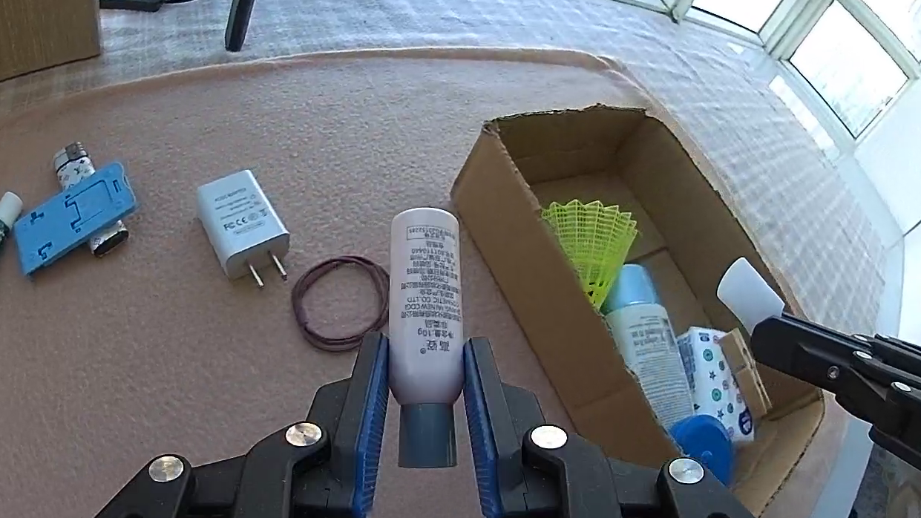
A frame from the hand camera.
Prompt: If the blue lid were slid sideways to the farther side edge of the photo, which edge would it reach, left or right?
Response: left

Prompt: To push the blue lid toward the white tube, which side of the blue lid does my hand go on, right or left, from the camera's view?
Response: right

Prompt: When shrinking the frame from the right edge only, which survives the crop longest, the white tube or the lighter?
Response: the lighter

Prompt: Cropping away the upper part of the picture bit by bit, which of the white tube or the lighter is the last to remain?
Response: the white tube

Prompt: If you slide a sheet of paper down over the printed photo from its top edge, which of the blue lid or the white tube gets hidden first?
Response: the white tube

